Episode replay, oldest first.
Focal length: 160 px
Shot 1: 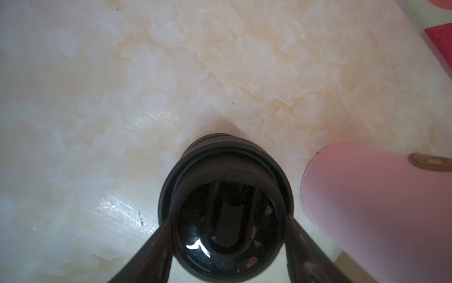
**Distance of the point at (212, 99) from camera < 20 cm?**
yes

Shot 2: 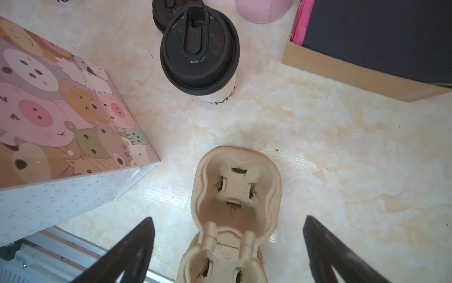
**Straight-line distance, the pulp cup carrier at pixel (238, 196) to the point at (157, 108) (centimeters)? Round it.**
about 21 cm

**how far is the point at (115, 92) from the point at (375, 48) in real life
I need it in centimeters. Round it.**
about 41 cm

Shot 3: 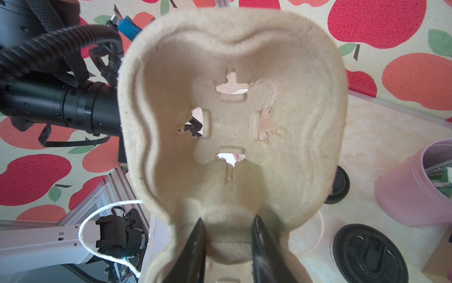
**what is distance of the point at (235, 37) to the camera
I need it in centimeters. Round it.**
about 7 cm

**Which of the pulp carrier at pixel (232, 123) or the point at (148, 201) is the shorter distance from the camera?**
the point at (148, 201)

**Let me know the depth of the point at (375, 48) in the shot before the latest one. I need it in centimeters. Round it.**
about 21 cm

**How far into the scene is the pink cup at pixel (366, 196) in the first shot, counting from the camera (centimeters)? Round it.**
about 12 cm

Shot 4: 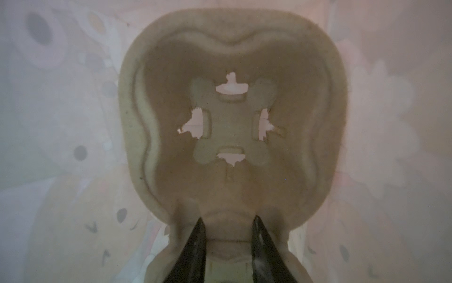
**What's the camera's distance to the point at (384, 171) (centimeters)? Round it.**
about 15 cm

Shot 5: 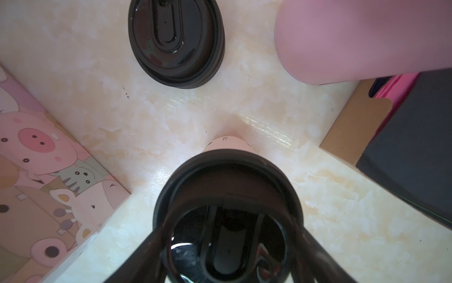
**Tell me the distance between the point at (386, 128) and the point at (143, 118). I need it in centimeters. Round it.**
about 25 cm

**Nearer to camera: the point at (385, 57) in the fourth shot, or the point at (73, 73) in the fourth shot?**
the point at (385, 57) in the fourth shot

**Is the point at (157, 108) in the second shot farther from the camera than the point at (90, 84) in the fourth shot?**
yes

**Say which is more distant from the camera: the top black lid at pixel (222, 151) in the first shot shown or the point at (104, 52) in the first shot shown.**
the point at (104, 52) in the first shot shown

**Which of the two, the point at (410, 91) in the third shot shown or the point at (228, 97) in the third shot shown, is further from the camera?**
the point at (410, 91) in the third shot shown

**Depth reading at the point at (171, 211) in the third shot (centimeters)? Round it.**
about 9 cm

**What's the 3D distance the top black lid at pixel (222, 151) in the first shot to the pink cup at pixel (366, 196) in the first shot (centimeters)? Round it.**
about 12 cm

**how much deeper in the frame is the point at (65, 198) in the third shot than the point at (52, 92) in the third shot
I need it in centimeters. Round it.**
about 42 cm

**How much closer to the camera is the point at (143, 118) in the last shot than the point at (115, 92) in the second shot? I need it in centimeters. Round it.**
10 cm

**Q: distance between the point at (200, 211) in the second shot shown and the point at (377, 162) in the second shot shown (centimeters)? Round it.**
about 27 cm

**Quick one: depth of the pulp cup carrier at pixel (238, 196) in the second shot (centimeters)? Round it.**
about 23 cm

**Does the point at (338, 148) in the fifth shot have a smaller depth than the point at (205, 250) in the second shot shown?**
yes

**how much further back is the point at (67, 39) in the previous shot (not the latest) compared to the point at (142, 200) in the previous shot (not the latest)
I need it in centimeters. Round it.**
about 6 cm

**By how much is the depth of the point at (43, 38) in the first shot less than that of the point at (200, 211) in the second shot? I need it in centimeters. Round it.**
6 cm

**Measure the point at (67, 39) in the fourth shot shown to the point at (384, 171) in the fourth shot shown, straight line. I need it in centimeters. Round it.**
about 32 cm

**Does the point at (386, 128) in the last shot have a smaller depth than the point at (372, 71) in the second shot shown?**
yes

